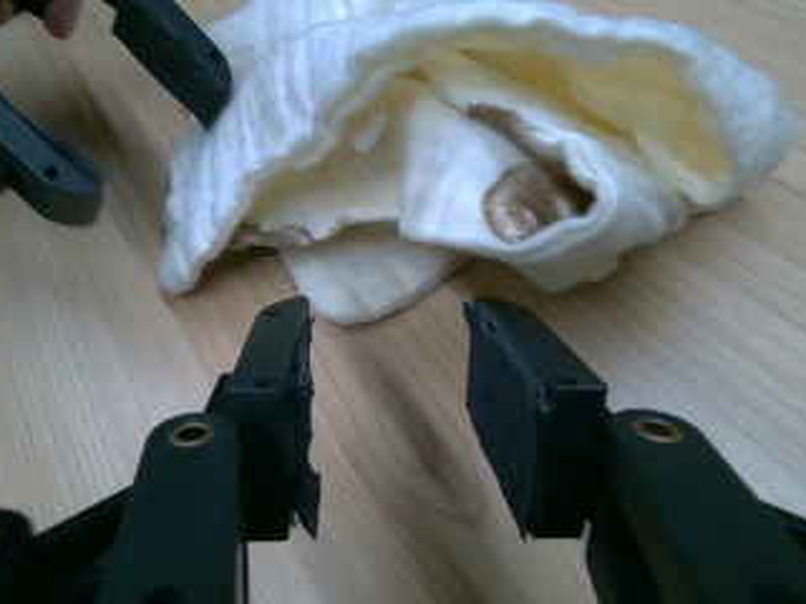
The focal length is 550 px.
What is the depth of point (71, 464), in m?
0.14
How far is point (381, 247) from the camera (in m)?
0.15
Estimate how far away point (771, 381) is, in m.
0.12
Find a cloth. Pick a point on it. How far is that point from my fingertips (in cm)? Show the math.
Where the fingertips would meet: pixel (387, 333), depth ~ 11.2 cm
Cloth: pixel (467, 139), depth ~ 13.4 cm
Ahead = object depth - fingertip depth = 13.4 - 11.2 = 2.2 cm
Right of the fingertips ~ 2.1 cm
Down from the fingertips ~ -4.6 cm
Total distance = sqrt(ahead**2 + right**2 + down**2) = sqrt(2.2**2 + 2.1**2 + (-4.6)**2) = 5.5 cm
